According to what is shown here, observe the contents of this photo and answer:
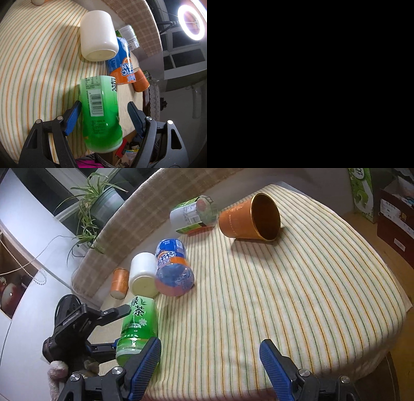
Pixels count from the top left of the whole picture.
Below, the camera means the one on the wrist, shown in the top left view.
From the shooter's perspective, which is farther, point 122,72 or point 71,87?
point 122,72

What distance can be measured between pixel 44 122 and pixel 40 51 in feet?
0.34

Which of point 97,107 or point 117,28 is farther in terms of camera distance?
point 117,28

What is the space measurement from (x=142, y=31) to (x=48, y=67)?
39.7 centimetres

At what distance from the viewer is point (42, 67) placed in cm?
9.2

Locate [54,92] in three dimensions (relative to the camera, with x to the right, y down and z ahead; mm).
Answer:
(-74, 16, 103)

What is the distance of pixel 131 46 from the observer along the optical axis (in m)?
0.27

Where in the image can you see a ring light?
(191, 22)

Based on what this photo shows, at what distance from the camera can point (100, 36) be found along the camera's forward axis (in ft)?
0.37

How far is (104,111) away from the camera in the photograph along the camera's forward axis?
0.319 feet

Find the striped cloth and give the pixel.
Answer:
(32, 64)

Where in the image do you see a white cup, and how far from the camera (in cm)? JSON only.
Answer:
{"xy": [98, 36], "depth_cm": 11.2}

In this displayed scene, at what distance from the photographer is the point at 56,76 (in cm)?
10.9

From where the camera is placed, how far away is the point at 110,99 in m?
0.10

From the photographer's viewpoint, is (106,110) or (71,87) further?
(71,87)

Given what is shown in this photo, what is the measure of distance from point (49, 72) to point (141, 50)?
510 millimetres

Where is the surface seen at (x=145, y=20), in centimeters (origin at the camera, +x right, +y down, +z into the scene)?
(17.6, -26.0, 22.4)

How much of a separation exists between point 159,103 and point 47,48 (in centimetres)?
131.0

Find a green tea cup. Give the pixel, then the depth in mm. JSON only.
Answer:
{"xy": [100, 114], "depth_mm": 97}

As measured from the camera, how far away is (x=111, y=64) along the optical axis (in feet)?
0.62

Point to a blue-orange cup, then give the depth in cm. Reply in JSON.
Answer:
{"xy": [119, 62], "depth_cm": 17.6}

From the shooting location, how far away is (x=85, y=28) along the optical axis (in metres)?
0.12
